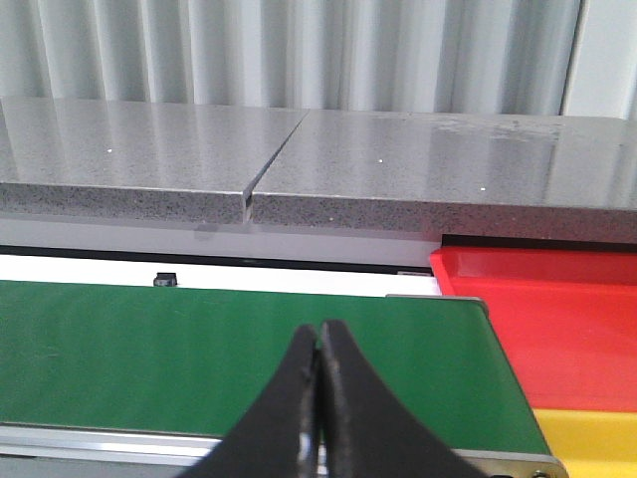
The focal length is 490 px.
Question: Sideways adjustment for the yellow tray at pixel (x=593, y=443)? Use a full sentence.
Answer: Laterally, the yellow tray lies away from the gripper tips by 17.9 cm to the right.

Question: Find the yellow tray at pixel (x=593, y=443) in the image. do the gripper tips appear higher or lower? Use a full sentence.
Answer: The gripper tips are higher in the image.

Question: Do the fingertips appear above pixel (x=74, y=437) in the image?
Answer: Yes.

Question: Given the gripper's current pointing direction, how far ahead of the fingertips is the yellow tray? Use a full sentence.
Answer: Ignoring sideways offset, the yellow tray is ahead of the fingertips along the gripper's axis by 15.8 cm.

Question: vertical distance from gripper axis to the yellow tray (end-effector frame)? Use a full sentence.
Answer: The vertical component of the yellow tray's offset from the gripper axis, in the wrist image, is 17.7 cm down.

